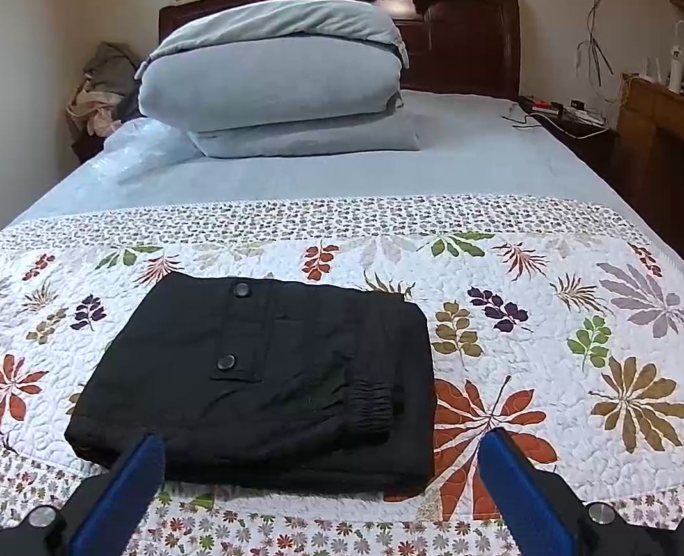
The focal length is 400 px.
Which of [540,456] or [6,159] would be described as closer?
[540,456]

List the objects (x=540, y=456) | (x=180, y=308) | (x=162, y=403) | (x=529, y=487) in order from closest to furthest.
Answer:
(x=529, y=487)
(x=162, y=403)
(x=540, y=456)
(x=180, y=308)

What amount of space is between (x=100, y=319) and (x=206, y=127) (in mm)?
694

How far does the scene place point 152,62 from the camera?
899mm

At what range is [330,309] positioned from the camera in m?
0.383

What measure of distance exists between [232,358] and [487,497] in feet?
0.848

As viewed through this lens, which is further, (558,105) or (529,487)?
(558,105)

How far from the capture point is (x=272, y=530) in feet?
0.920

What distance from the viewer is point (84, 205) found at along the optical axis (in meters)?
0.908

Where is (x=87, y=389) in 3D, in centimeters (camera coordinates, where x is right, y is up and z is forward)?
(-21.9, -9.1, 27.6)

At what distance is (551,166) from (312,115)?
66.8cm

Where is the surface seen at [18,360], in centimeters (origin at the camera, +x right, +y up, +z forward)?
(-48.1, -10.9, 43.0)

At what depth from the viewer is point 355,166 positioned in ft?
3.172

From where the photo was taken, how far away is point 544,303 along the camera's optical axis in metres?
0.493

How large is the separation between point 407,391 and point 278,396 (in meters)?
0.116

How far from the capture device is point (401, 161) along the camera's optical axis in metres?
0.979

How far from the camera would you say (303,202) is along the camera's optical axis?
0.828 metres

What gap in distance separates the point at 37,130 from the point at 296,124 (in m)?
1.533

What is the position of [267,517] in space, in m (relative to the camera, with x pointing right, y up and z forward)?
(-0.063, -0.206, 0.291)

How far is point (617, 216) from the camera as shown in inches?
28.23

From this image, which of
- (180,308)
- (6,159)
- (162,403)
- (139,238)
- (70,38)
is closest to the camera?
(162,403)

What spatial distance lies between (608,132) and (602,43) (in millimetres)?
638
